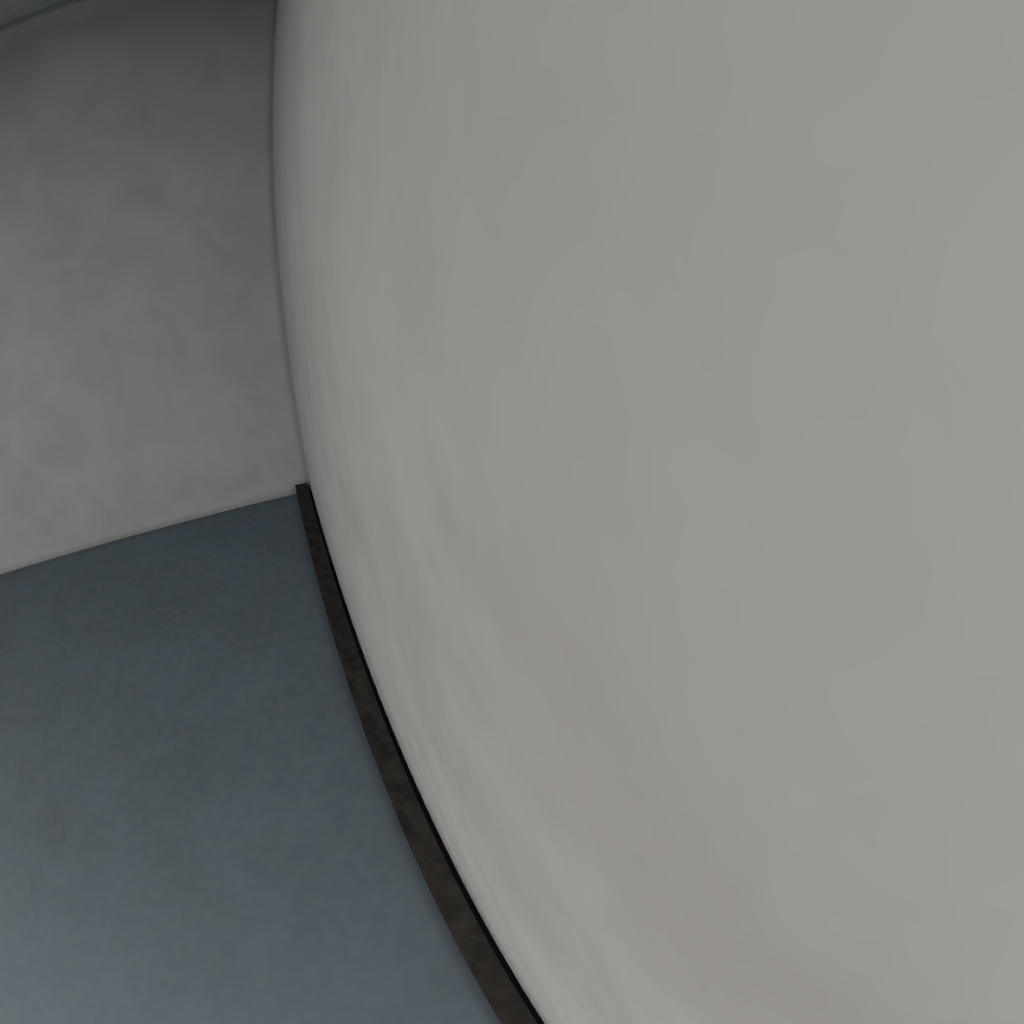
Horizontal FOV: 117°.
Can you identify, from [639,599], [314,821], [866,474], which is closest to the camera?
[866,474]

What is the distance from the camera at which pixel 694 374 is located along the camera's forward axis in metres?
0.112

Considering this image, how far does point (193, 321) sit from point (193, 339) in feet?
0.329

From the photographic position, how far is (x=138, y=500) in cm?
246.3

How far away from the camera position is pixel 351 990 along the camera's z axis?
864 mm

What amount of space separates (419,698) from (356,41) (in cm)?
80.8

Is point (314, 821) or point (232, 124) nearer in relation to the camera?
point (314, 821)

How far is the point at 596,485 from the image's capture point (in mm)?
162

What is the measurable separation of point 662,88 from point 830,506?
0.105 metres

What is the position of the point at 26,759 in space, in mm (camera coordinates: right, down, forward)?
(-2014, 1027, 1197)

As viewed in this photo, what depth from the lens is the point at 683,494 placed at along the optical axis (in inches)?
4.95

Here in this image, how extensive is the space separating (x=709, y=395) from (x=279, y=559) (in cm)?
265.4

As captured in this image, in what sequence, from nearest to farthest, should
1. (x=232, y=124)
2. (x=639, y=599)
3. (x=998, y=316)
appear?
1. (x=998, y=316)
2. (x=639, y=599)
3. (x=232, y=124)

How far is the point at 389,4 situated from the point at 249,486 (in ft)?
9.892

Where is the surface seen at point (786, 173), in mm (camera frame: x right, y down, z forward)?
(53, -65, 71)

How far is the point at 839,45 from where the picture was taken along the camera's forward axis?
0.157 feet

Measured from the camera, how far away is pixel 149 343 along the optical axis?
2.104m

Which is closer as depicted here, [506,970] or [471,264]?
[471,264]

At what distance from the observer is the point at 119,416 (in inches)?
86.16

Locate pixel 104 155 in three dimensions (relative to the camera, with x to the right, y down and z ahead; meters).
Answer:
(-2.039, -1.784, 1.459)

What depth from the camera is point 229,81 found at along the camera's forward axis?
1.580 m

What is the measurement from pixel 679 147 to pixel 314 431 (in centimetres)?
153.3

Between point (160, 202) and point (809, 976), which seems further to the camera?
point (160, 202)
